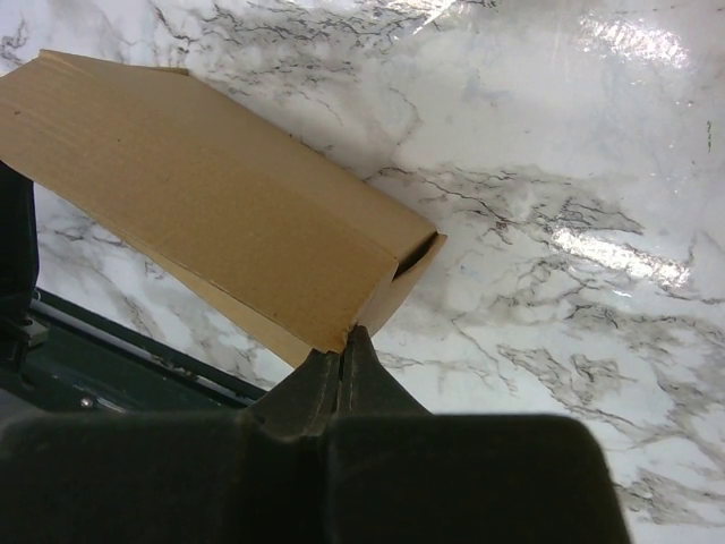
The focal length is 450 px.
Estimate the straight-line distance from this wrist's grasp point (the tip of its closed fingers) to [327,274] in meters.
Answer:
0.021

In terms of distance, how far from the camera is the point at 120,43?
0.268 metres

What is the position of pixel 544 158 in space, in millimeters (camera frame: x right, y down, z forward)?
(88, -57, 218)

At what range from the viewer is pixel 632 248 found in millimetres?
221

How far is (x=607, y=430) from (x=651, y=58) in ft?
0.670

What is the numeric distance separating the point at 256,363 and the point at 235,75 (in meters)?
0.203

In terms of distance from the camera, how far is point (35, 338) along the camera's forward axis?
20.8cm

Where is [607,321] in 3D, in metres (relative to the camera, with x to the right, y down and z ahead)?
(0.132, 0.026, 0.240)

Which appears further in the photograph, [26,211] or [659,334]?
[659,334]

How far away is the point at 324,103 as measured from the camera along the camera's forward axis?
24.2 cm

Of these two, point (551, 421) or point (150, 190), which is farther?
point (150, 190)

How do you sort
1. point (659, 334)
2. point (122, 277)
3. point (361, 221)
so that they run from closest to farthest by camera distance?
point (361, 221) → point (659, 334) → point (122, 277)

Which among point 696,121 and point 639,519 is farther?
point 639,519

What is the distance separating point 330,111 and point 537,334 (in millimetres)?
172

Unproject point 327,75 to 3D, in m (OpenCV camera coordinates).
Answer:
(-0.020, -0.106, 0.235)

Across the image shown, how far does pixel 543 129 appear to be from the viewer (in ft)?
0.698

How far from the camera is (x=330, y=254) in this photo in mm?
155

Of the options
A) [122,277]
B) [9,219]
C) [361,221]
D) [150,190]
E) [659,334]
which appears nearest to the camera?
[150,190]

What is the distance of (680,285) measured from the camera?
0.221m

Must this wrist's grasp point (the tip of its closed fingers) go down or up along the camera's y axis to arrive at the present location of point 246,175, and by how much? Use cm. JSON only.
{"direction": "up", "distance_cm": 5.7}

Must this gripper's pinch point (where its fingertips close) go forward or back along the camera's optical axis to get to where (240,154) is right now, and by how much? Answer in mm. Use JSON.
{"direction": "forward", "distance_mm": 27}

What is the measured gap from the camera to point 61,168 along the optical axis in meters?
0.156

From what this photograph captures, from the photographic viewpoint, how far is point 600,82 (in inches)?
7.76

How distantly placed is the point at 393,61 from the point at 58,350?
0.411m

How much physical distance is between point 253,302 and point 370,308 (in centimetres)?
4.1

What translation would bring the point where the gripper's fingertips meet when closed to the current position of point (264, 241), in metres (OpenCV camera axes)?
(-0.028, -0.031, 0.003)

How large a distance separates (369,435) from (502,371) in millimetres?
260
